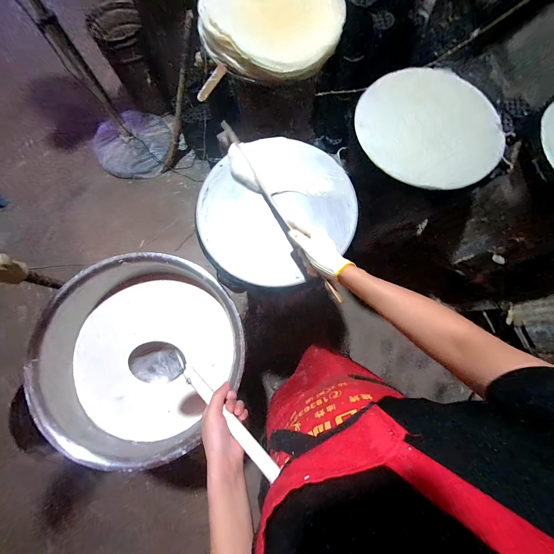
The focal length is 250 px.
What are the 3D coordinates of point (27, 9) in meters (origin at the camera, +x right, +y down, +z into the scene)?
(-0.932, -1.001, 0.941)

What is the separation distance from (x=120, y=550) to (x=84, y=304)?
1.001 metres

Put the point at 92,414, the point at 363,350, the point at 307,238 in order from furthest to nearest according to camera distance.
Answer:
the point at 363,350
the point at 92,414
the point at 307,238

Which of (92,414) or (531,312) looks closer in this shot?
(92,414)

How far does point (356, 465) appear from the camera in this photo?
0.221 metres

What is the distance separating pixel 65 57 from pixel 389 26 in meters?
1.383

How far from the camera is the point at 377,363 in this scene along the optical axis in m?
1.259

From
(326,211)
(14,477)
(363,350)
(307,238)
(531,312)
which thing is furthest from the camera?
(363,350)

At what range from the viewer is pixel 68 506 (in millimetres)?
918

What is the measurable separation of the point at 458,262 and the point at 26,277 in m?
1.481

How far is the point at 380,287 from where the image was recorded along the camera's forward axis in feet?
1.320

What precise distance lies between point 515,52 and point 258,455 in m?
2.145

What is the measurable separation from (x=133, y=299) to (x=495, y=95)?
2234mm

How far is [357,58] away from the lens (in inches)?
42.72

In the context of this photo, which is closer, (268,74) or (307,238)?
(307,238)

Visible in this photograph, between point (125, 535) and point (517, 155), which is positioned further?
point (125, 535)

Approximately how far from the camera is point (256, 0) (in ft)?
2.237

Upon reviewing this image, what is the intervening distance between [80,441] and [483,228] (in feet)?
4.454

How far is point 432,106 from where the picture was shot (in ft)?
2.246

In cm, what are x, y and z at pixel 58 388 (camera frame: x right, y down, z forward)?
(-55.8, 28.5, 64.1)

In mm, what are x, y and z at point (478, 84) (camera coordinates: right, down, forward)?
(1245, -1193, 1557)

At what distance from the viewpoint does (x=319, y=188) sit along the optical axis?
61.2 centimetres

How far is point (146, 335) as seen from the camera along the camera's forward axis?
745 millimetres
